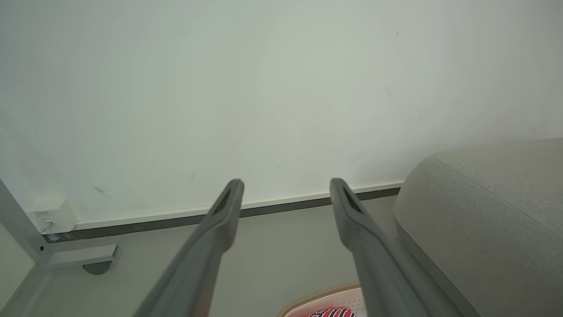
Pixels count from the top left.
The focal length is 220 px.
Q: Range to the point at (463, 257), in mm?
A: Approx. 447 mm
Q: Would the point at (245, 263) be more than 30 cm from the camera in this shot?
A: Yes
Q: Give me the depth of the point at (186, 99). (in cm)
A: Approx. 55.2 cm
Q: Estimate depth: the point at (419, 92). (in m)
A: Approx. 0.701 m
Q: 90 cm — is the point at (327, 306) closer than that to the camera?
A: Yes
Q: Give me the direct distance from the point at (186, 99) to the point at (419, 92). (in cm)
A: Approx. 72.2 cm
